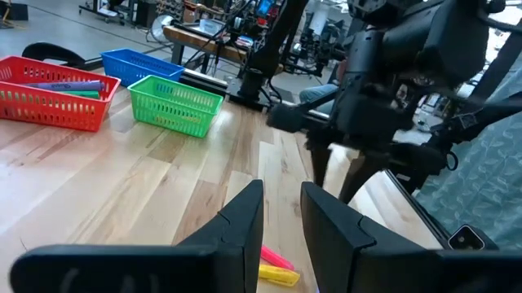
Operator: Sweeping a ruler's edge top-to-bottom across the picture, which object does it meet first, the pink marker seen at [271, 256] or the purple marker seen at [75, 85]?
Robot: The purple marker
Operator: Assuming x increases rightward, does the red tray seen at [33, 105] have a larger x-coordinate than the image's centre pixel?
Robot: No
Operator: Turn the picture a quarter turn counterclockwise: would the pink marker seen at [271, 256] be above or below the purple marker seen at [75, 85]?
Robot: Above
Operator: After rotating this photo by 360 degrees, is the pink marker seen at [271, 256] to the right or left of the purple marker seen at [75, 85]?
Robot: Right
